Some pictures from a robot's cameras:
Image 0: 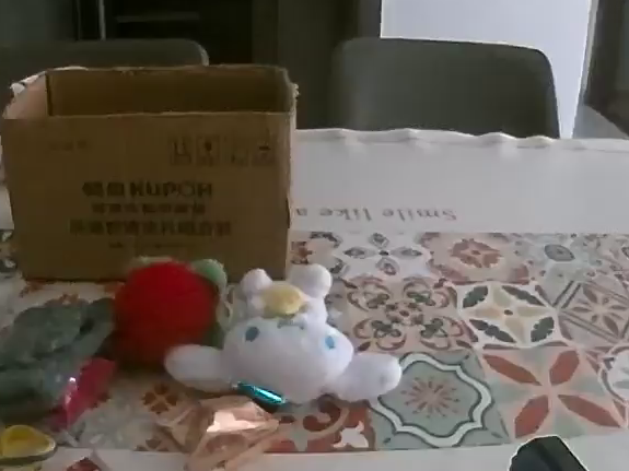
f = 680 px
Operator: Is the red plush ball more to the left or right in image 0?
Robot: left
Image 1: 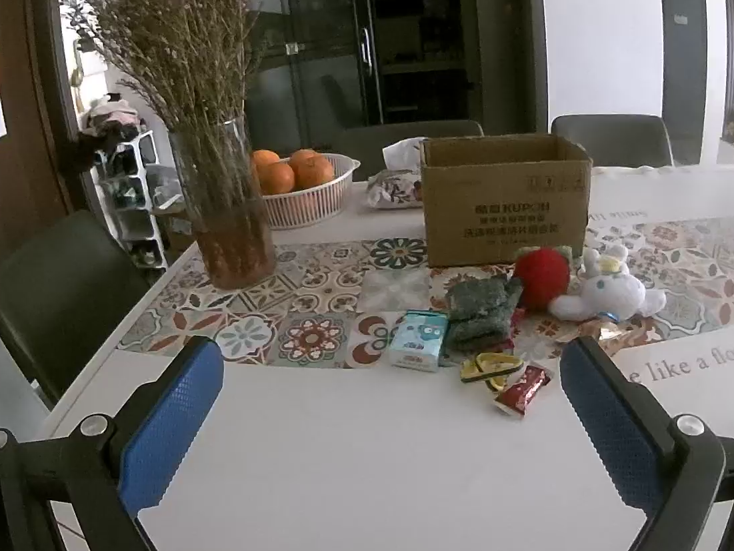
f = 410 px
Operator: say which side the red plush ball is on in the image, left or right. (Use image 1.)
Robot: right
